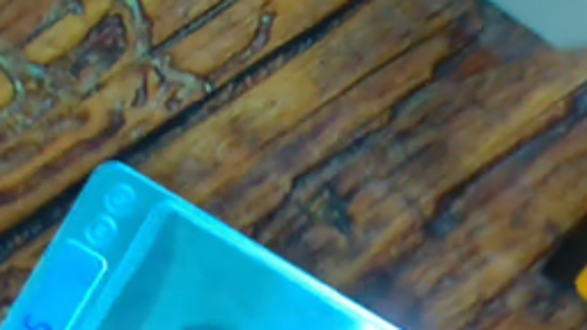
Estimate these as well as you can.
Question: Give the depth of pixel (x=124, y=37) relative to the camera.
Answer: 345 mm

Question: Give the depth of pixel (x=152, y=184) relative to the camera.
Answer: 337 mm

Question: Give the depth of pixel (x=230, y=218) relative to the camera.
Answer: 352 mm

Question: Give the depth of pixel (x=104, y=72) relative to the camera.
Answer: 344 mm

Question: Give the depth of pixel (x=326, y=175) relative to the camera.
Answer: 356 mm

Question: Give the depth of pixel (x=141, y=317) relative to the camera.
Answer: 339 mm

